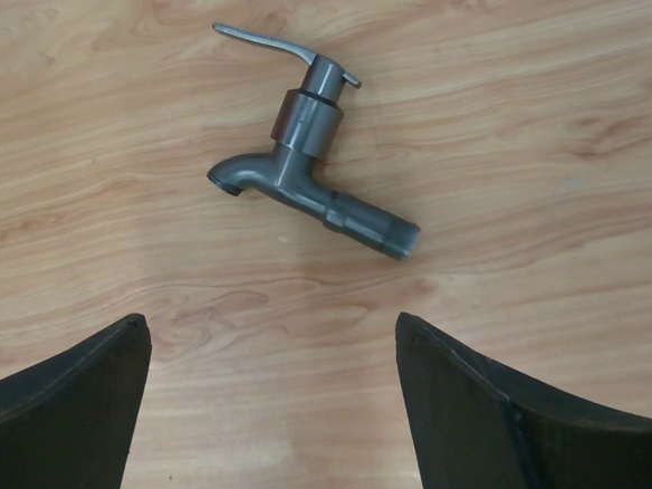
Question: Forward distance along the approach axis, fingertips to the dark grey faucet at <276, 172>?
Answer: 99 millimeters

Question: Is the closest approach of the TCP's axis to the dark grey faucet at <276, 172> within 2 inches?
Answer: yes

